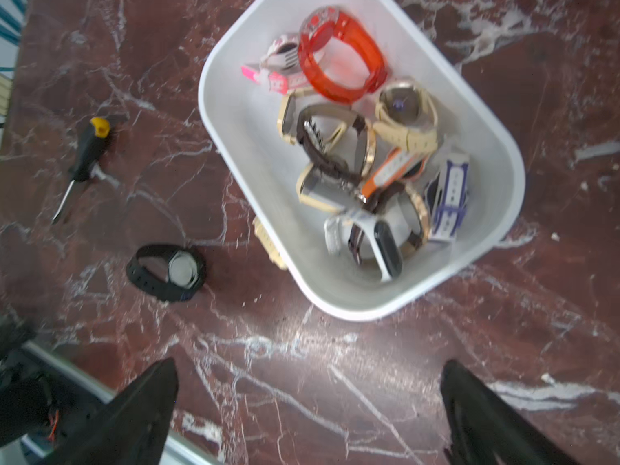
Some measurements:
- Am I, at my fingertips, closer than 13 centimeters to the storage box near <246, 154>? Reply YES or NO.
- NO
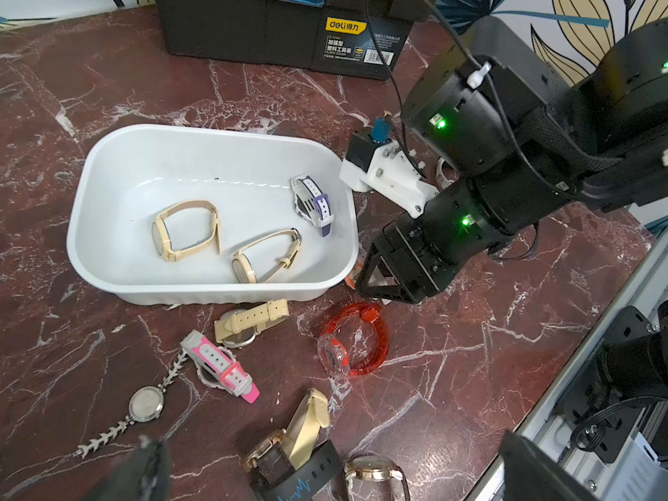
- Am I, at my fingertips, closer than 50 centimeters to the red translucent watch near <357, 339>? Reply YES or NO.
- YES
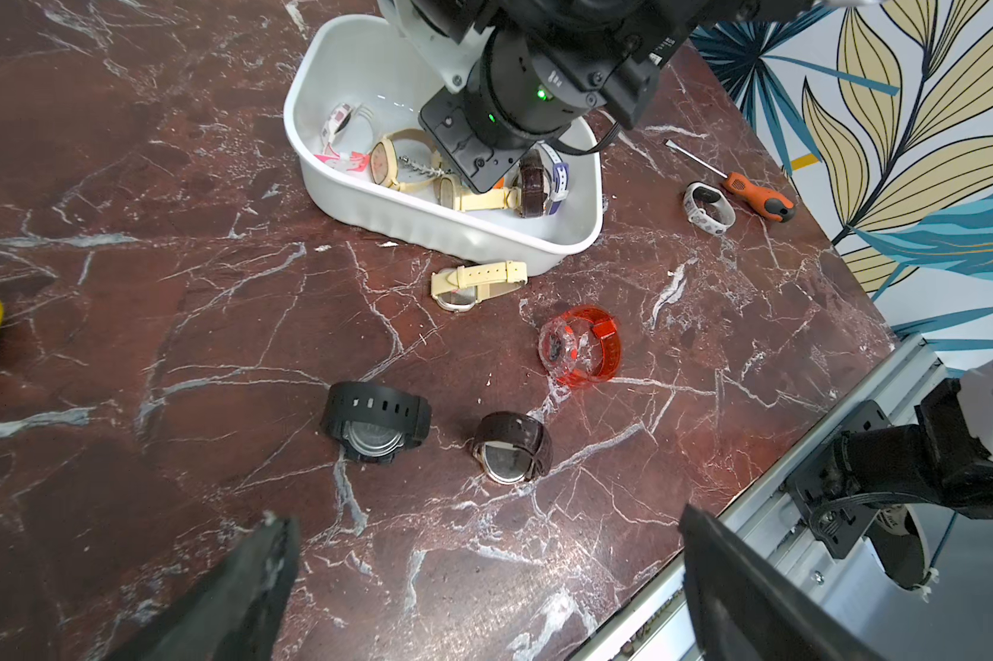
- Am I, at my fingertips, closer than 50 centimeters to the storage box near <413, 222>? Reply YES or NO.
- YES
